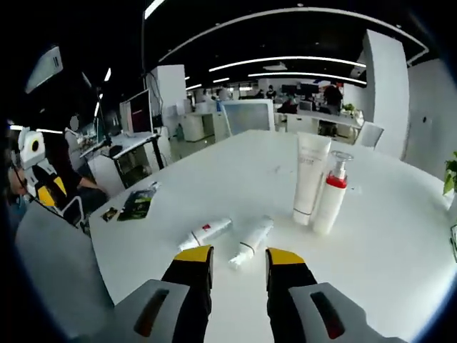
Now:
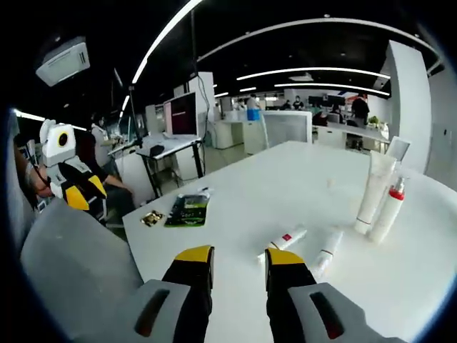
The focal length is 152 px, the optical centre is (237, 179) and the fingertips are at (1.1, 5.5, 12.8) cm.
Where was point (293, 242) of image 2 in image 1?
[213, 233]
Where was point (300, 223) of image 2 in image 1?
[227, 213]
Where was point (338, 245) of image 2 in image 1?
[263, 238]
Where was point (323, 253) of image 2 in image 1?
[241, 246]
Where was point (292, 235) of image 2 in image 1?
[212, 225]
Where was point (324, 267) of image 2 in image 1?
[241, 262]
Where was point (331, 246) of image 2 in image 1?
[253, 239]
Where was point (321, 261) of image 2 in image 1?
[238, 255]
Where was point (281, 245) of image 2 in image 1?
[200, 235]
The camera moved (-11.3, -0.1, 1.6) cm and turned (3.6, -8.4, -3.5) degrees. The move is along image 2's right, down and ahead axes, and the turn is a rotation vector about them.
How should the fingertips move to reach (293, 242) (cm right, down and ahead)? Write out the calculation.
Same point in image 1: (213, 233)
Lens distortion: too large to triangulate
Depth by eye ≈ 24.6 cm
Right of the camera ≈ 10.1 cm
Down from the camera ≈ 11.5 cm
From the fingertips = (right, down, depth) - fingertips = (10.1, 11.5, 24.6) - (1.1, 5.5, 12.8) = (9.0, 6.0, 11.8) cm
Is that point where the fingertips would close? no
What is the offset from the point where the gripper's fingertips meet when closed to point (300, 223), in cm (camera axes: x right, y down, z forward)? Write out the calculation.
Same point in image 1: (227, 213)
Lens distortion: too large to triangulate
Depth by eye ≈ 31.8 cm
Right of the camera ≈ 14.4 cm
Down from the camera ≈ 10.1 cm
From the fingertips = (right, down, depth) - fingertips = (14.4, 10.1, 31.8) - (1.1, 5.5, 12.8) = (13.3, 4.6, 19.0) cm
Is that point where the fingertips would close? no
